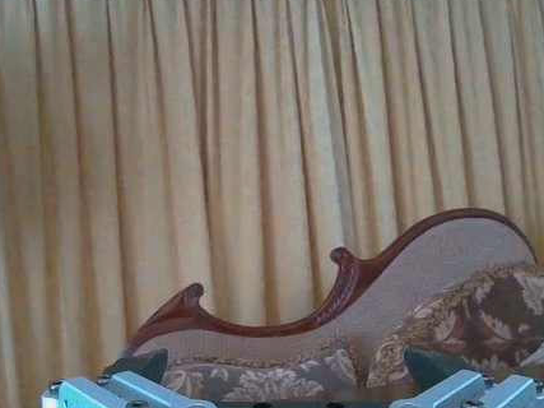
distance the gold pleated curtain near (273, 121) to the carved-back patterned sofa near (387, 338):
1.21 m
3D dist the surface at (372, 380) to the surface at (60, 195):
1.55 m
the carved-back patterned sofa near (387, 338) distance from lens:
1.65 m
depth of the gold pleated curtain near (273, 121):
2.44 m
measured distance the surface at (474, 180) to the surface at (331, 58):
0.95 m
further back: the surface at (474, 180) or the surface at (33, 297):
the surface at (474, 180)
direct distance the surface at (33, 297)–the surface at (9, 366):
0.31 m
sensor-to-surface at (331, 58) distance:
2.52 m
